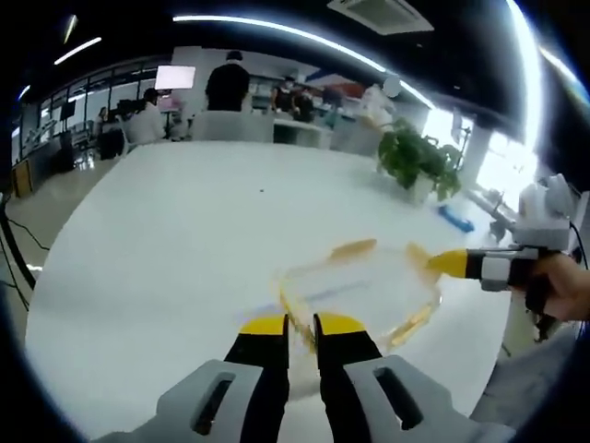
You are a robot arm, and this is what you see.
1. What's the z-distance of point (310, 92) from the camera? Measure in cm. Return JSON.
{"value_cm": 386.3}
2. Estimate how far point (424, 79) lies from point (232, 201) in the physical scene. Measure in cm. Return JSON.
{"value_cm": 479.5}
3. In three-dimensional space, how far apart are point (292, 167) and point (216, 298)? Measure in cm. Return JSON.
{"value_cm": 56.1}
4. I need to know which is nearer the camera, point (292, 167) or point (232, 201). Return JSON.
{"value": "point (232, 201)"}
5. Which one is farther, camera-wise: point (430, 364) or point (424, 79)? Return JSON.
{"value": "point (424, 79)"}
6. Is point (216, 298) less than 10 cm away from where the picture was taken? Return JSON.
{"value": false}
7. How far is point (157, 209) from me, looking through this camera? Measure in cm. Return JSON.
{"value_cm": 32.8}
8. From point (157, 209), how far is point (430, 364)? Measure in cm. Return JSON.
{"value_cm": 54.5}
